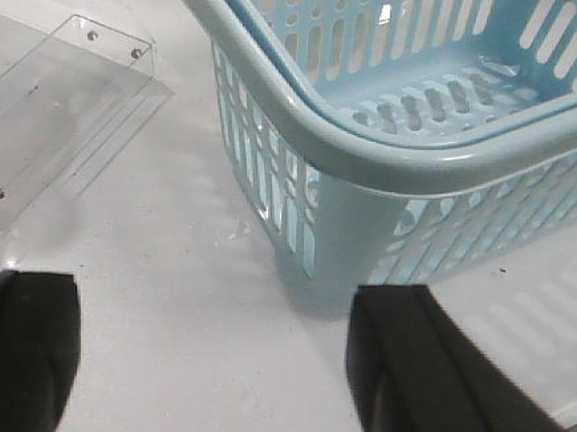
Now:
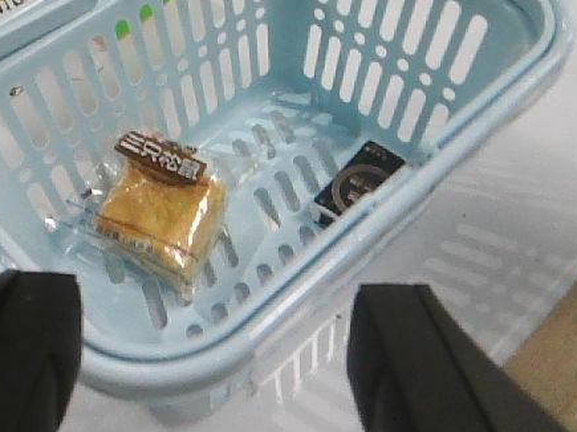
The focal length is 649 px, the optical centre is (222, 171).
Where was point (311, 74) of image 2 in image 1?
[527, 44]
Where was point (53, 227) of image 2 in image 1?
hidden
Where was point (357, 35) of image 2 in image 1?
out of view
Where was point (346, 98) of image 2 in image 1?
[561, 74]
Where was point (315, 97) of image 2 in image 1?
[523, 70]
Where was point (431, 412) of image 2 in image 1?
on the gripper
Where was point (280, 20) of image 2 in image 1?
out of view
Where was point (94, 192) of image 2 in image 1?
hidden
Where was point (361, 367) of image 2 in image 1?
on the gripper
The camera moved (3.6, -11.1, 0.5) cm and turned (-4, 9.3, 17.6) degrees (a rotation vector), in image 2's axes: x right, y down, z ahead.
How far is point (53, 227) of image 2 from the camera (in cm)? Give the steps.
Same point in image 1: hidden, so can't triangulate
Depth by eye ~ 46.1 cm
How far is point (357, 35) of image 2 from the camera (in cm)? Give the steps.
Same point in image 1: out of view, so can't triangulate
Depth by eye ~ 46.6 cm
